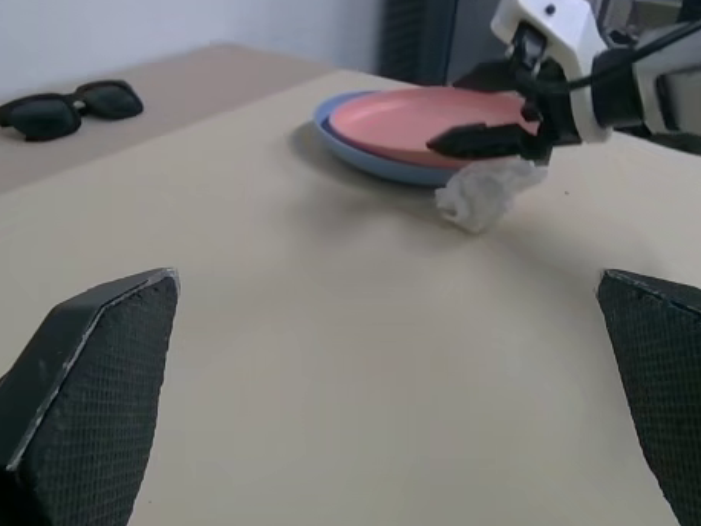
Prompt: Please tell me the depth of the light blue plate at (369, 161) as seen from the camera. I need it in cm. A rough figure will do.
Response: 47 cm

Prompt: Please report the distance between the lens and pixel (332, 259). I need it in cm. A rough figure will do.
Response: 39 cm

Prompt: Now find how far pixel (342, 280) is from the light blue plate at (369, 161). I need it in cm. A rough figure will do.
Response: 14 cm

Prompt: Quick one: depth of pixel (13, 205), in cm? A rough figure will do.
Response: 42 cm

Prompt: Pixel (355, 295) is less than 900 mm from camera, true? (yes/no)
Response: Yes

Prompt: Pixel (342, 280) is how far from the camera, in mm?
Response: 373 mm

